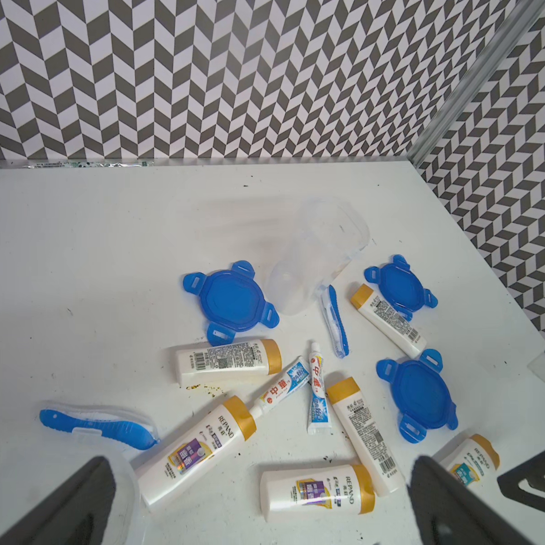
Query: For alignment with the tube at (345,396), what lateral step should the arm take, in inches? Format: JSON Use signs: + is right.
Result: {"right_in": 4.6}
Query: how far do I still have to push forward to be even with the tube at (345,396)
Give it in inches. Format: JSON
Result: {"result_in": 8.4}
